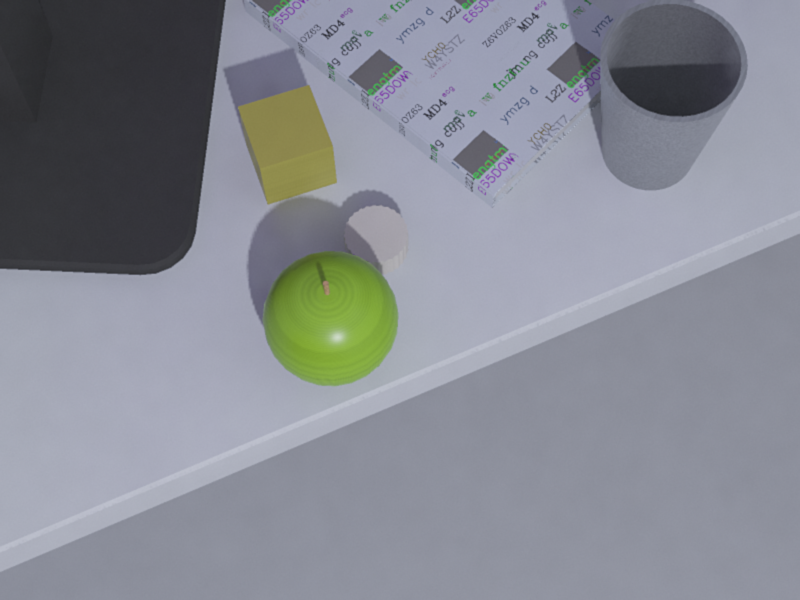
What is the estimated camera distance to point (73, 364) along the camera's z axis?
0.705 metres

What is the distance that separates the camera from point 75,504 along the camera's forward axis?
676mm

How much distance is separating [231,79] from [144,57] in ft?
0.158

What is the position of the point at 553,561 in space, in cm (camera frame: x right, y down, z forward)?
(14.4, 24.6, 133.3)

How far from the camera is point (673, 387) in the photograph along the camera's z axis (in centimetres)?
140.3

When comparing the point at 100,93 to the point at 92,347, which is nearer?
the point at 92,347

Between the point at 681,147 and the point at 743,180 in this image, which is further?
the point at 743,180

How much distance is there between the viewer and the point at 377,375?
2.299ft

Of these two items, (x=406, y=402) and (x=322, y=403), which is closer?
(x=322, y=403)

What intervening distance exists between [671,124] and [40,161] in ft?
1.066

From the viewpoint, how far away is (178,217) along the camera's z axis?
72.7 centimetres

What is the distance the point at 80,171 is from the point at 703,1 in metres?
0.354

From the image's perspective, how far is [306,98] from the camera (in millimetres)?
722

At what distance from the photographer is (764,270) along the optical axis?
145.4 centimetres

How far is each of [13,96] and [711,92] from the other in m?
0.355

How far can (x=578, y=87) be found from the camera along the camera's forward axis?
75.1 cm

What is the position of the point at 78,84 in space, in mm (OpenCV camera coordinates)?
(-173, -116, 761)
